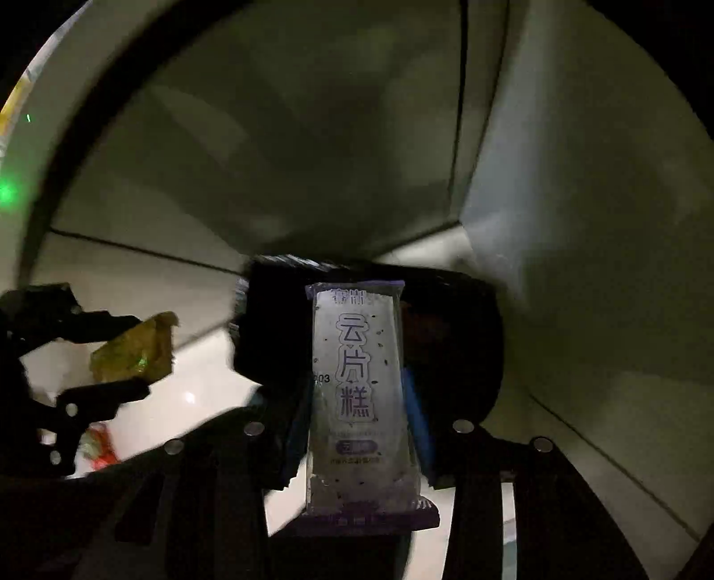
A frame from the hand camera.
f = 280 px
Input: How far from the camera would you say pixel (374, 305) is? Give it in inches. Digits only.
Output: 5.2
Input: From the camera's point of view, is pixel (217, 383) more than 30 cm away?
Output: yes
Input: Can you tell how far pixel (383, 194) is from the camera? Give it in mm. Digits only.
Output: 355
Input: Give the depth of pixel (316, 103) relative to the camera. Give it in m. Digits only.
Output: 0.160
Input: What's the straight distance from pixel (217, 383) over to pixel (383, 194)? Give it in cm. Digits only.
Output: 68.8
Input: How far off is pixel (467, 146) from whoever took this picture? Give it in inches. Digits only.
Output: 11.0
